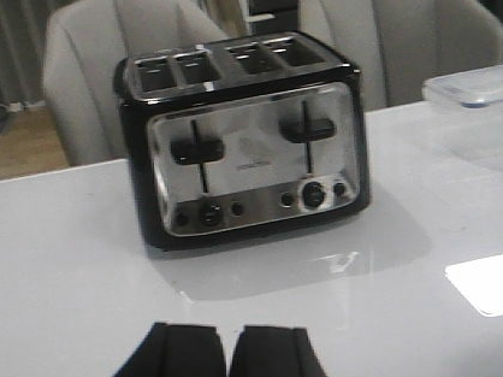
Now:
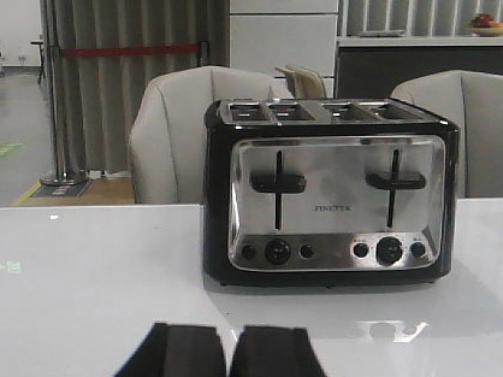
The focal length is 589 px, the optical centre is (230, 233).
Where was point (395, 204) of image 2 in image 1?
[312, 151]
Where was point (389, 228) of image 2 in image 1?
[310, 174]
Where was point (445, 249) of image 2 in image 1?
[364, 184]
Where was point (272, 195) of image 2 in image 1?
[194, 164]
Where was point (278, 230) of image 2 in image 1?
[207, 194]
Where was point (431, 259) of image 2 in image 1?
[352, 197]
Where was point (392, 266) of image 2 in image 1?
[318, 209]
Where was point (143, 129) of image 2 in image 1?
[55, 71]
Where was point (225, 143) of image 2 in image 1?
[139, 120]
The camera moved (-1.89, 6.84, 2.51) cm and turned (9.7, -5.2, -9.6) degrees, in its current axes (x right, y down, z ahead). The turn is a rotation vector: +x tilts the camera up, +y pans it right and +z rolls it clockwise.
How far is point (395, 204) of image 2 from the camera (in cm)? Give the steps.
In image 1: (312, 151)
Lens distortion: small
Without the rotation = (312, 151) rotated by (-9.7, 5.2, 9.6) degrees = (371, 270)
Parallax in y = 270 − 204 = 66 px
Pixels from centre = 270 − 233 = 37 px
Depth = (focal length × move down − pixels from centre × move ahead) ÷ parallax = (589 × 6.84 − 37 × 2.51) ÷ 66 = (4028.76 − 92.87) ÷ 66 = 3935.89 ÷ 66 = 59.6 cm
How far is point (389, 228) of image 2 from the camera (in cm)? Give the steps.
In image 1: (310, 174)
Lens distortion: small
Without the rotation = (310, 174) rotated by (-9.7, 5.2, 9.6) degrees = (366, 292)
Parallax in y = 292 − 228 = 64 px
Pixels from centre = 292 − 233 = 59 px
Depth = (focal length × move down − pixels from centre × move ahead) ÷ parallax = (589 × 6.84 − 59 × 2.51) ÷ 64 = (4028.76 − 148.09) ÷ 64 = 3880.67 ÷ 64 = 60.6 cm
